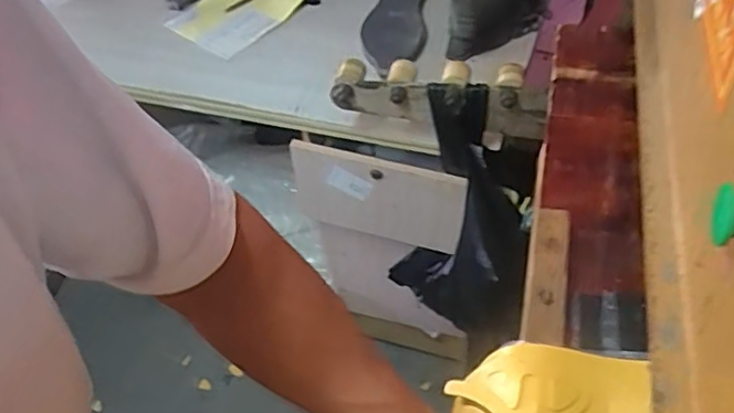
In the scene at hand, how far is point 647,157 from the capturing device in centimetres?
62.0

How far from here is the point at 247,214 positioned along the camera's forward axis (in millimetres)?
403

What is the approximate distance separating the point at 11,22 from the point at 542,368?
1.451ft

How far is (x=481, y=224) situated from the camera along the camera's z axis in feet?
3.390

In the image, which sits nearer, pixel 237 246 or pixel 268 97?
pixel 237 246

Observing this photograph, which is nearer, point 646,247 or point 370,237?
point 646,247

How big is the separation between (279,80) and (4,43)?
85.7 centimetres

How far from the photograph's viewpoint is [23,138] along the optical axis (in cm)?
28.3

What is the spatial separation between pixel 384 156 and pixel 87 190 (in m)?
0.753

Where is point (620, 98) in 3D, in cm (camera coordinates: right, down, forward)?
(30.1, -12.8, 77.3)

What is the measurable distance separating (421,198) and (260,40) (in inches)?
17.82

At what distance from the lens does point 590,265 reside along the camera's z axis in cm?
63.1

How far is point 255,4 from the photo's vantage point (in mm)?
1307

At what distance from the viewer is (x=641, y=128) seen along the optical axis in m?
0.646

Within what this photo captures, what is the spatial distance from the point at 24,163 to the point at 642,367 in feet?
1.550

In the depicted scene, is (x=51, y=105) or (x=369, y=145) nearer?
(x=51, y=105)

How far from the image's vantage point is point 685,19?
992mm

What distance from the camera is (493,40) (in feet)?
3.670

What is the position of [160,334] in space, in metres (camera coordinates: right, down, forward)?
(-0.517, 0.320, 1.633)

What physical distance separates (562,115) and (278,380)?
0.519 m

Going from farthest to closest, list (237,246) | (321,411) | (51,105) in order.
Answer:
(321,411) > (237,246) > (51,105)

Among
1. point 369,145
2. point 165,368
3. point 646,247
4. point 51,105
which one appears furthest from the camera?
point 165,368

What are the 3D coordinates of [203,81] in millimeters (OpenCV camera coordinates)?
(-289, -223, 1156)
